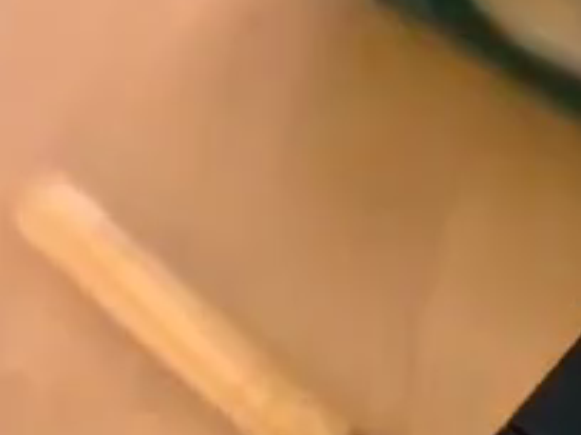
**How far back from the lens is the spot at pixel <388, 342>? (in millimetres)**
227

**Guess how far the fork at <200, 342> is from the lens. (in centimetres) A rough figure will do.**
23

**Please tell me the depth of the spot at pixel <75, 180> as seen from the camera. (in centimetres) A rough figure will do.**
26

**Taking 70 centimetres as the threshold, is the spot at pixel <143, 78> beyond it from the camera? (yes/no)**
no

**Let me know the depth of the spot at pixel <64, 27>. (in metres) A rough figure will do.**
0.28

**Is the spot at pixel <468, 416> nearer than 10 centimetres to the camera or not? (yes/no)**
no

